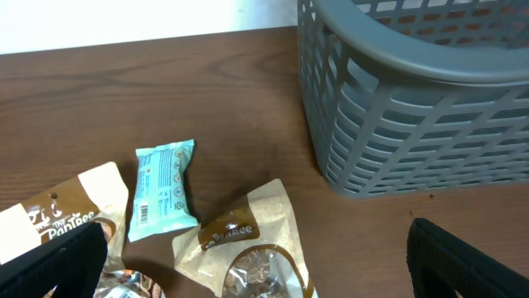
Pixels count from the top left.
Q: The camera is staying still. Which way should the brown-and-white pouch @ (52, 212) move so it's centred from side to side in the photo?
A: Right.
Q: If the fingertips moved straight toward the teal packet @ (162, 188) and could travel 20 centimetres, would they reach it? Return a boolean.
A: False
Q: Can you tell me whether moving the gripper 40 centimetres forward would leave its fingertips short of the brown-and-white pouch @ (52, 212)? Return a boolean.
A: False
